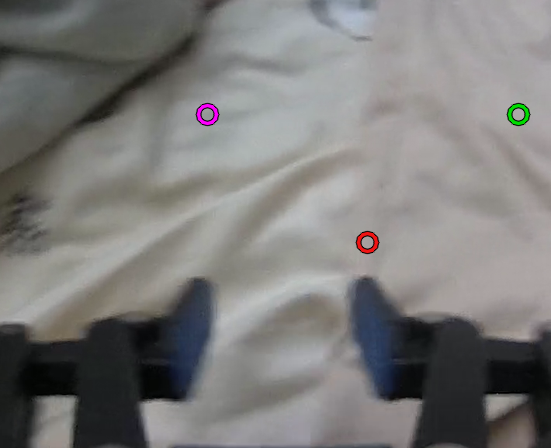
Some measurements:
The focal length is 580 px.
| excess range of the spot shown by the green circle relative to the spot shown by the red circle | 3.5 cm |
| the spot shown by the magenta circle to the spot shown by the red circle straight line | 8.1 cm |
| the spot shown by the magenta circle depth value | 22.5 cm |
